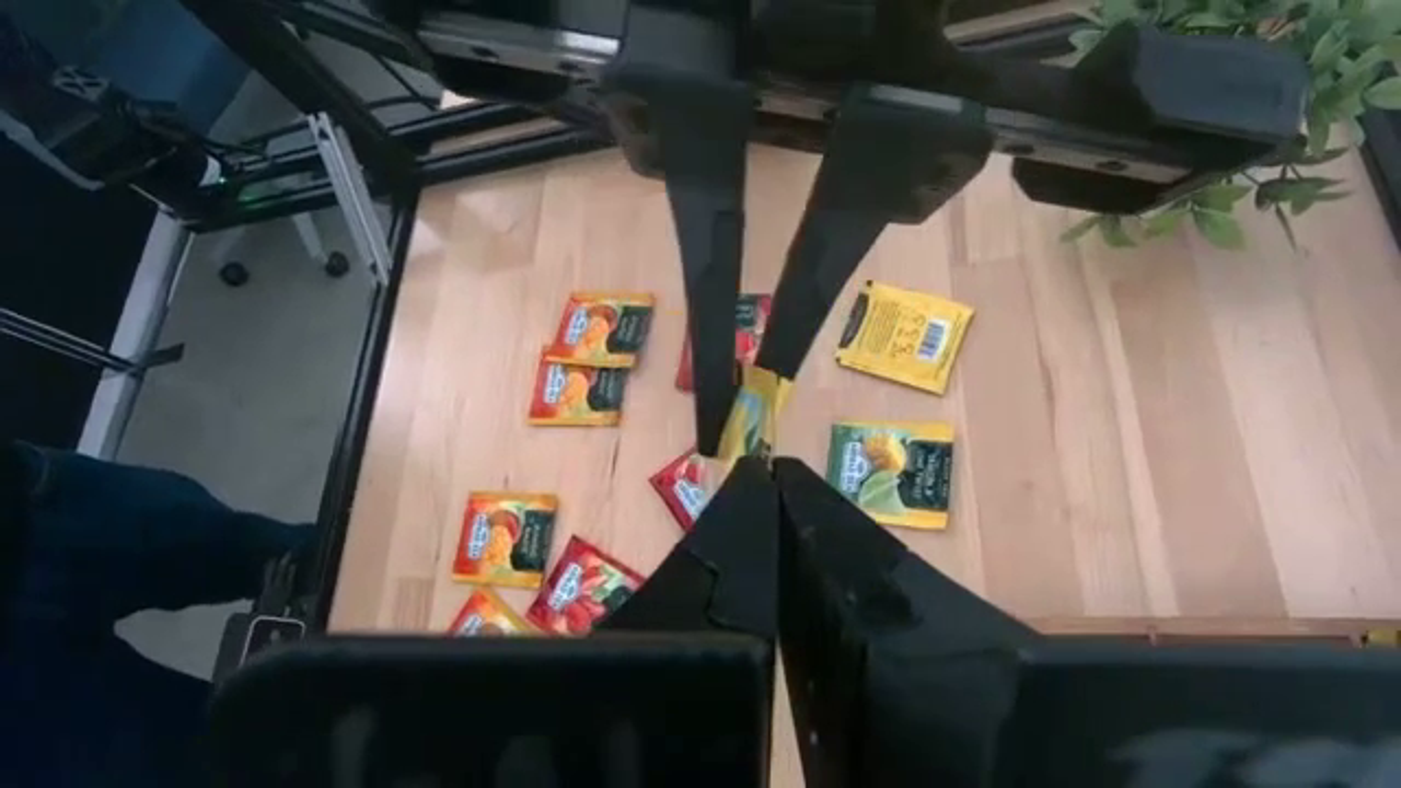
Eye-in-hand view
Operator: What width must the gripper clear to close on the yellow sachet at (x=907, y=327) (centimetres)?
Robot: 7.2
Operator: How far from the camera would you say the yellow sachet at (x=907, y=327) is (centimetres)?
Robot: 47.1
